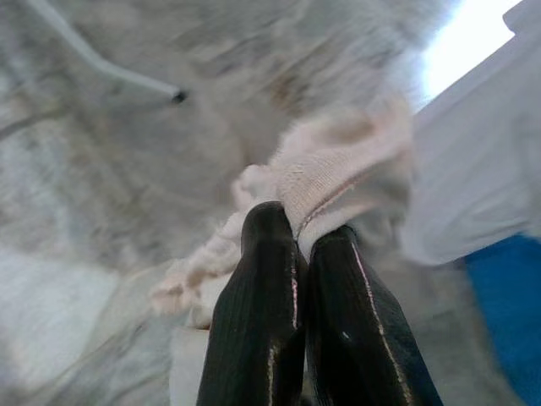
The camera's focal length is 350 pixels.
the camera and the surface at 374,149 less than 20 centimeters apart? yes
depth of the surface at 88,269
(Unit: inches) 26.8 inches
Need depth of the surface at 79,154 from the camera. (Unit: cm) 80.4 centimeters
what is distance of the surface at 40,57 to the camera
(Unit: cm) 87.8 centimeters
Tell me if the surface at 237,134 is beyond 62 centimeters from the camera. yes
